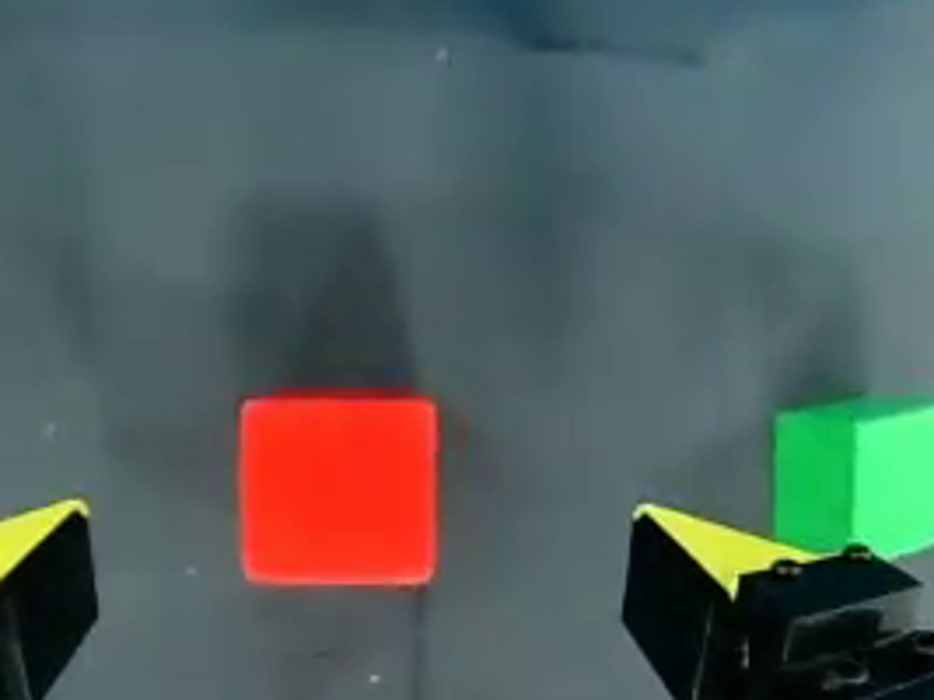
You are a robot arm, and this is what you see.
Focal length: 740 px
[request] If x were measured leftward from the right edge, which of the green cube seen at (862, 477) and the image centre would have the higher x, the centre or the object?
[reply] the centre
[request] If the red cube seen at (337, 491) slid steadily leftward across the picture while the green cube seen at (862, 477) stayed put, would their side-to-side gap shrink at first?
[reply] no
